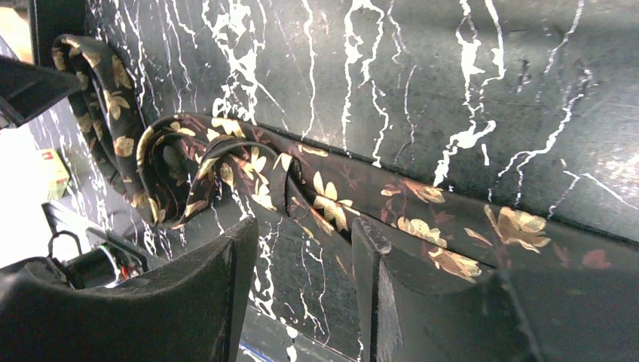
(1) distance from camera to point <336, 196>? No need to be exact. Reply in plain English.
Solution: Close to 227 mm.
(2) Estimate the camera's range to point <291, 211>. No need to be exact. Reply in plain English.
Solution: Estimated at 249 mm.
(3) Point <509, 131> further away than point <379, 148>?
Solution: No.
(4) Calculate the distance from point <379, 148> to point <509, 131>. No need to be exact. Reply in plain English.
Solution: It's about 70 mm.
(5) How far is point <434, 217> from where the picture was taken? No need to be exact. Reply in plain English.
Solution: 191 mm.
